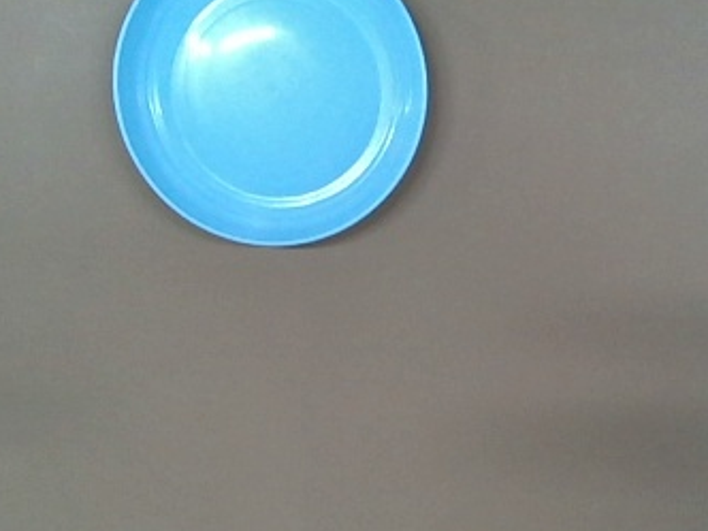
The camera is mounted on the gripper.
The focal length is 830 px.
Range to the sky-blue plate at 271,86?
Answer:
54.3 centimetres
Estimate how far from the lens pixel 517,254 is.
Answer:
55.7 centimetres
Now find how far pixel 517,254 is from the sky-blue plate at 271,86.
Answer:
19.7 centimetres
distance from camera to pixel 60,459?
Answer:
60.2 centimetres
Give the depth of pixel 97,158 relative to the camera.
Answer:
56.5 centimetres
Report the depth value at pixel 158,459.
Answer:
59.8 centimetres
